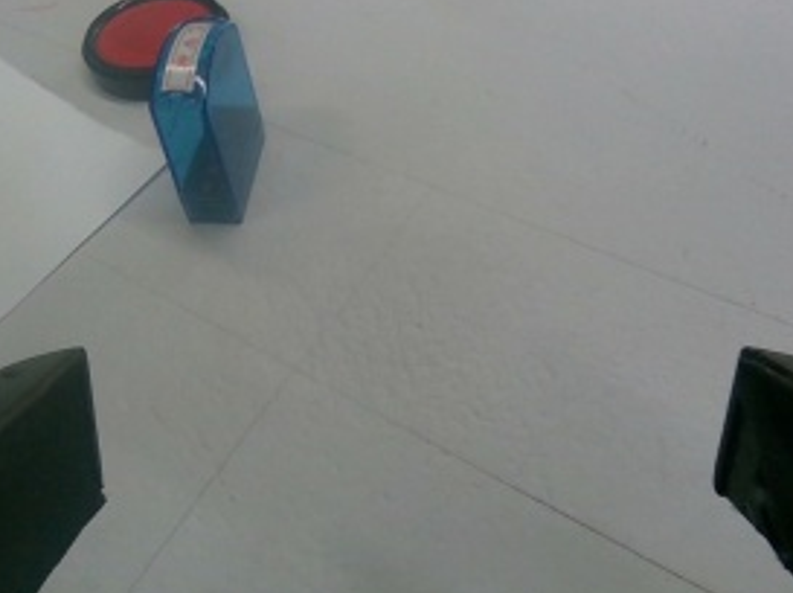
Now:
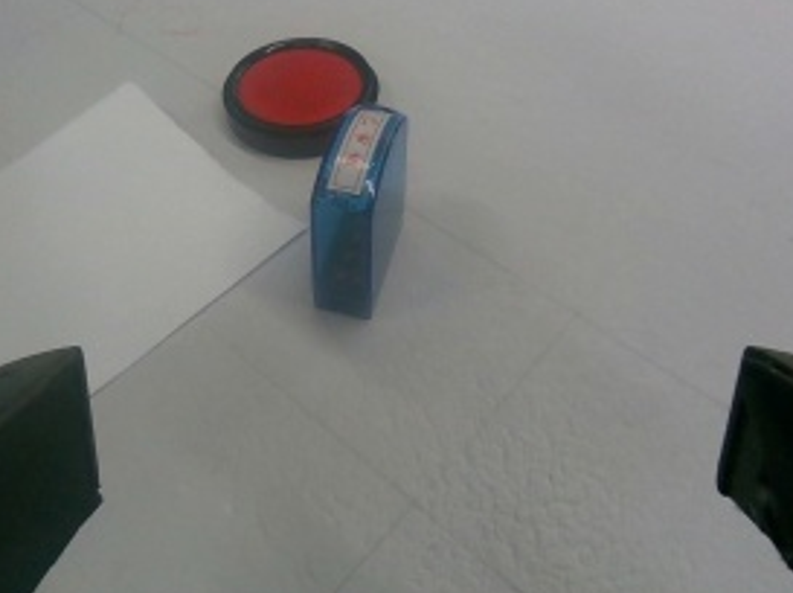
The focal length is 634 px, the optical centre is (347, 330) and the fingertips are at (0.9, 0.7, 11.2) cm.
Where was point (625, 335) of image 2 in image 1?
[478, 196]
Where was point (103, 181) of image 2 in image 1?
out of view
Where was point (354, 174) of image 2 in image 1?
[184, 75]
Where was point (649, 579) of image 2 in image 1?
[514, 392]
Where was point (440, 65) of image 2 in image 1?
out of view
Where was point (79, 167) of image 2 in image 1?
out of view
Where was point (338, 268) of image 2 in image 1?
[202, 181]
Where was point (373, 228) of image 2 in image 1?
[212, 122]
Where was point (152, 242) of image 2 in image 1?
[30, 194]
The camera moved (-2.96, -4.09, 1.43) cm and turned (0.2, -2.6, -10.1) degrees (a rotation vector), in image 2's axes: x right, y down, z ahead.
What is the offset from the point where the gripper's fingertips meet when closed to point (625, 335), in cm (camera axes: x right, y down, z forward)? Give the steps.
Match in image 1: (478, 196)
Lens distortion: small
With the camera's turn undone = (478, 196) rotated by (-0.2, 2.6, 10.1) degrees = (530, 225)
Shift in y = 225 - 335 = -110 px
Pixels from centre = 225 - 330 = -105 px
Depth = (focal length * move down - pixels from centre * move ahead) / shift = (634 * (-4.09) - (-105) * 1.43) / (-110) = (-2593.06 - (-150.15)) / (-110) = -2442.91 / (-110) = 22.2 cm
Right of the camera = (x - centre x) * depth / focal length = (625 - 347) * 22.2 / 634 = 9.7 cm
Down from the camera = (y - centre y) * depth / focal length = (335 - 330) * 22.2 / 634 = 0.2 cm
From the fingertips = (right, down, depth) - fingertips = (9.7, 0.2, 22.2) - (0.9, 0.7, 11.2) = (8.8, -0.5, 11.0) cm
Would closing now pinch that exact spot? no
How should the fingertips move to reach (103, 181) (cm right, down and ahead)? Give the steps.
Match in image 1: out of view, so can't triangulate
Estimated depth ≈ 26.2 cm
Right of the camera = (x - centre x) * depth / focal length = (103 - 347) * 26.2 / 634 = -10.1 cm
Down from the camera = (y - centre y) * depth / focal length = (181 - 330) * 26.2 / 634 = -6.2 cm
From the fingertips = (right, down, depth) - fingertips = (-10.1, -6.2, 26.2) - (0.9, 0.7, 11.2) = (-11.0, -6.9, 15.0) cm
Would closing now pinch that exact spot? no
